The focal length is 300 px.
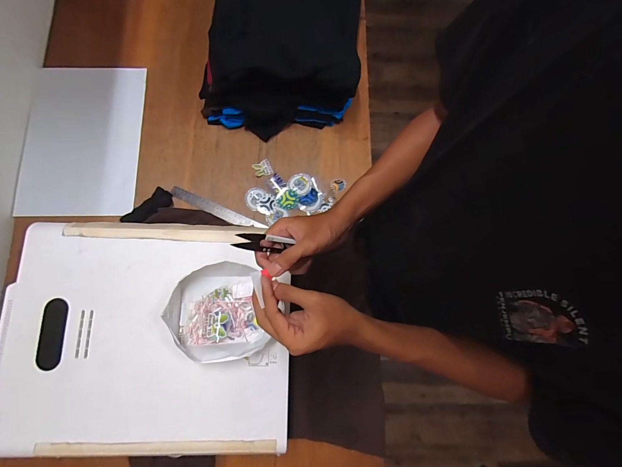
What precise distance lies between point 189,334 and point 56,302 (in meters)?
0.253

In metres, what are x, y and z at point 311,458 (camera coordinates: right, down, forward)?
(0.000, 0.517, 0.687)

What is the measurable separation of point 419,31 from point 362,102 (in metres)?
1.445

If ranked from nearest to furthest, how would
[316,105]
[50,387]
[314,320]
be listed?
[314,320]
[50,387]
[316,105]

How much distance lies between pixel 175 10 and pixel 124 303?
32.21 inches

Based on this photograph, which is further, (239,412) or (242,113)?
(242,113)

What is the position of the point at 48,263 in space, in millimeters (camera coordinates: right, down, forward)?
(-486, 55, 554)

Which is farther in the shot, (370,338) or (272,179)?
(272,179)

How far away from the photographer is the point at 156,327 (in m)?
0.546

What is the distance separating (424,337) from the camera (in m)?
0.378

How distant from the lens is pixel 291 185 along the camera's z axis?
2.546 ft

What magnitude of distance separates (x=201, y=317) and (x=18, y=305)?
1.091 feet

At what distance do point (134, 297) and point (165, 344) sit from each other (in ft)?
0.337

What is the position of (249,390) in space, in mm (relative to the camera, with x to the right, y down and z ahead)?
(-114, 289, 551)

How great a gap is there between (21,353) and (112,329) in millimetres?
155

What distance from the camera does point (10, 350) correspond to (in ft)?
1.724

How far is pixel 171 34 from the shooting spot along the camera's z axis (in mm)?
828

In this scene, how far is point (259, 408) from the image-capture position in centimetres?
54.3

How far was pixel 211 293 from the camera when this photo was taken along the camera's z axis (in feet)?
1.810

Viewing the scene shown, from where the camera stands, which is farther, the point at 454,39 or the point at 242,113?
the point at 242,113

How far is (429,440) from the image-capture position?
1.394 m

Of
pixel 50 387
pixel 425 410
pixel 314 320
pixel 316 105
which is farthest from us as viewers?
pixel 425 410

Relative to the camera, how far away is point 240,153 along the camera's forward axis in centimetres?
78.8
